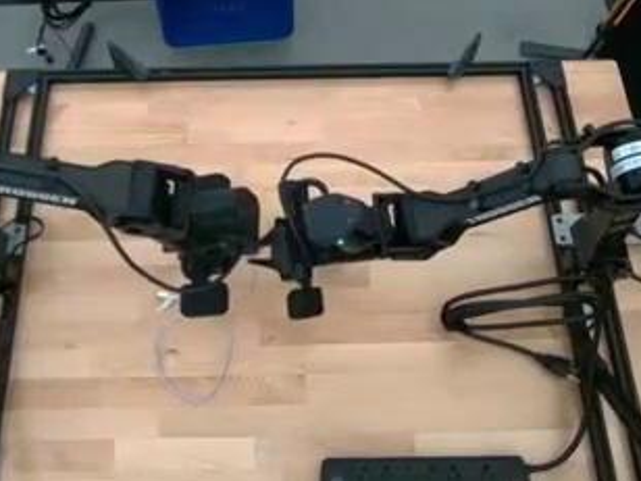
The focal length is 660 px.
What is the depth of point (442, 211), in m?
0.78
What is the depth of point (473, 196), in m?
0.76
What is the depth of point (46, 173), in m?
0.68
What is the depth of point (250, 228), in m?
0.76
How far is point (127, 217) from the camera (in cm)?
70.0
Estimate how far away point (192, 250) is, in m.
0.81
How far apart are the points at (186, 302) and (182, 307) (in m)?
0.008
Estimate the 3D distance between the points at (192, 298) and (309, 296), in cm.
15.2
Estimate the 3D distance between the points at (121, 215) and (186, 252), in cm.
13.9
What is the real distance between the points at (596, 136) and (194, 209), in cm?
44.0
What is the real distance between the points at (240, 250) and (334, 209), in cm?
13.4
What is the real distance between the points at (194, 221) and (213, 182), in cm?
14.8
